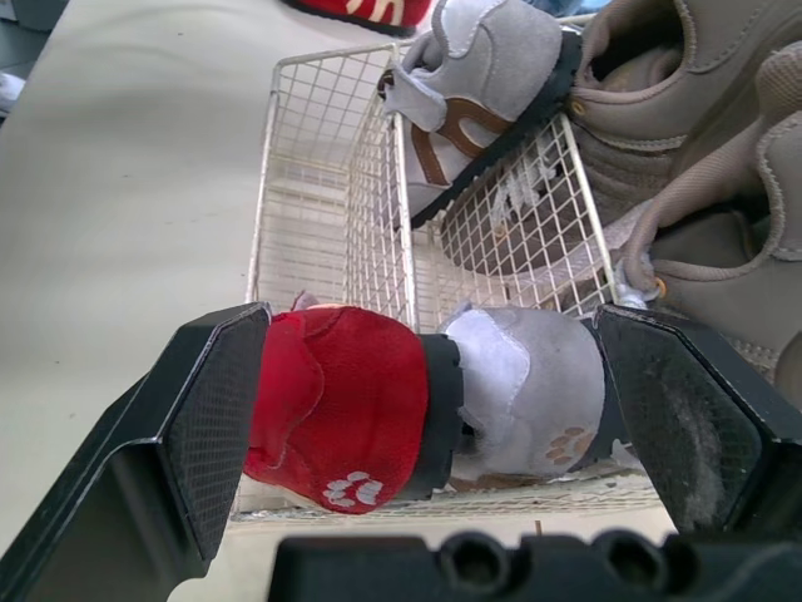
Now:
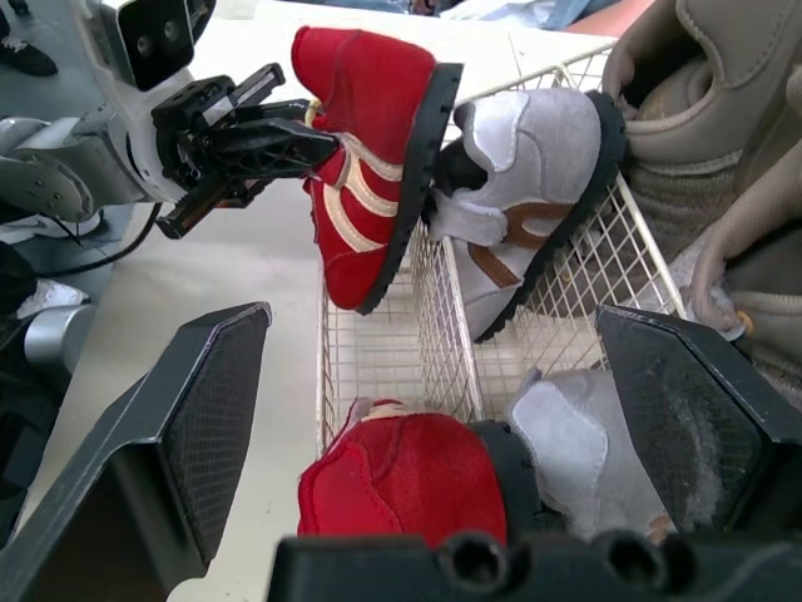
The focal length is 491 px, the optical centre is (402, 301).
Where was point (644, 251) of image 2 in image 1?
[584, 214]
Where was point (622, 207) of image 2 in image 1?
[567, 171]
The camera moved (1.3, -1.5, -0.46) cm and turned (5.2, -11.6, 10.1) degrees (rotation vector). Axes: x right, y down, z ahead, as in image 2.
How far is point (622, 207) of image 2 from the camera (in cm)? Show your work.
Same point in image 1: (567, 171)
Lens distortion: small
Without the rotation = (567, 171) rotated by (-5.2, 11.6, -10.1) degrees = (657, 171)
Parallax in y = 171 - 207 = -36 px
Pixels from centre = 171 - 301 = -130 px
Depth = (focal length · move down - pixels from centre · move ahead) / parallax = (491 · (-1.5) - (-130) · (-0.46)) / (-36) = (-736.5 - 59.8) / (-36) = -796.3 / (-36) = 22.1 cm
